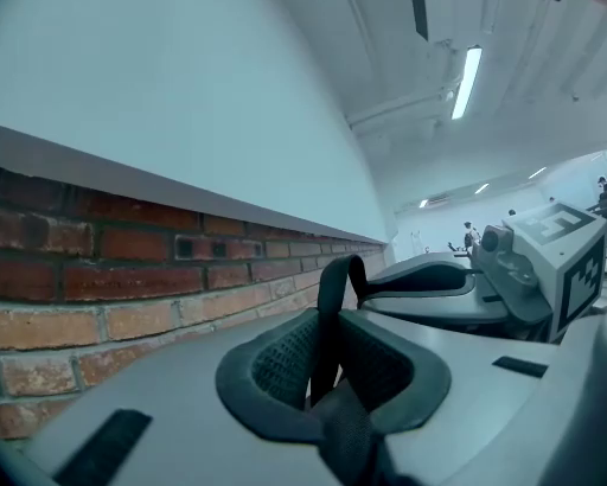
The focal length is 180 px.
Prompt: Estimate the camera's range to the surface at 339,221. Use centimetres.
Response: roughly 69.4 centimetres

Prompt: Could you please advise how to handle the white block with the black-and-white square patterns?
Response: Hold it by its edges and avoid covering or scratching the printed patterns.

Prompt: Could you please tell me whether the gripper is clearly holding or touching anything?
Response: Nothing that can be clearly made out.

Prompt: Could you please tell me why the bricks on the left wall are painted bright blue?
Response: They aren't blue; they're reddish-brown and orange.

